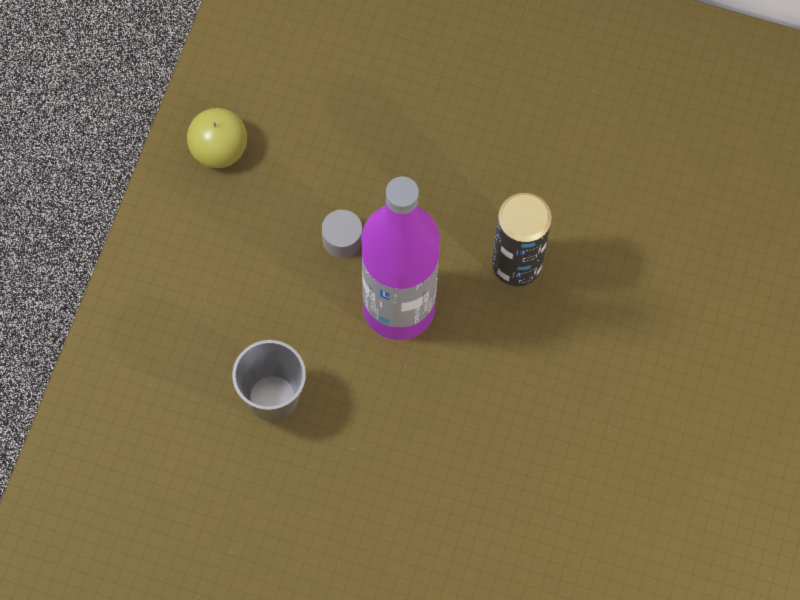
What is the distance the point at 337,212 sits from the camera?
2200 mm

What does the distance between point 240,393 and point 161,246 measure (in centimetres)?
22.4

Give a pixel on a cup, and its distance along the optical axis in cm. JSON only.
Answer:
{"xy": [269, 379], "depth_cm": 216.2}

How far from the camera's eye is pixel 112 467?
83.92 inches

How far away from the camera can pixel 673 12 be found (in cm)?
232.3

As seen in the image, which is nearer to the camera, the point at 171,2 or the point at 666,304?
the point at 666,304

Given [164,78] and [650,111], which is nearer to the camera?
[650,111]

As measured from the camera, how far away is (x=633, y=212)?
2.237m

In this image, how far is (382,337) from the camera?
2.184 meters

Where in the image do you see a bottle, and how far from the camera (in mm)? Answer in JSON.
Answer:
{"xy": [400, 264], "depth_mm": 1998}

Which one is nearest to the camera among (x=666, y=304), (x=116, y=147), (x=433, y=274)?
(x=433, y=274)

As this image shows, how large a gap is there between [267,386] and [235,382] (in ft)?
0.263

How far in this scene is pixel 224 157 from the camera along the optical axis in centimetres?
221.0

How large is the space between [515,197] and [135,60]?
1.273 metres

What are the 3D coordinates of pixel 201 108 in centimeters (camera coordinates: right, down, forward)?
(-21.6, -20.9, 227.5)

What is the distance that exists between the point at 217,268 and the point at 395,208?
1.155 ft

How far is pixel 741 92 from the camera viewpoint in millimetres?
2289

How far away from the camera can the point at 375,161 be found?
2255 millimetres

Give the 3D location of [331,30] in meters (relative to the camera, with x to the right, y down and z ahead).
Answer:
(-0.076, -0.298, 2.311)
